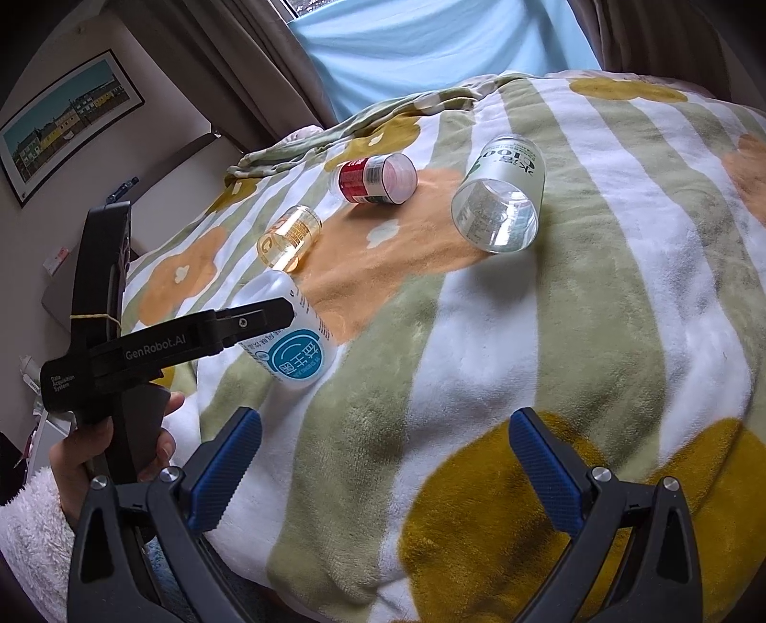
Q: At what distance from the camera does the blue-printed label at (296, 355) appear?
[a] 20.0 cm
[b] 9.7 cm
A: a
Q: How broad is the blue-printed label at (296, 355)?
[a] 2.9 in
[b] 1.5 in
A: b
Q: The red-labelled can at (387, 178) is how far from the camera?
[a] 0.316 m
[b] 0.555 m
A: a
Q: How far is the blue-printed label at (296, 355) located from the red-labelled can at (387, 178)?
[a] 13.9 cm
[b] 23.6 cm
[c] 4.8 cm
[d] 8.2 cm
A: b
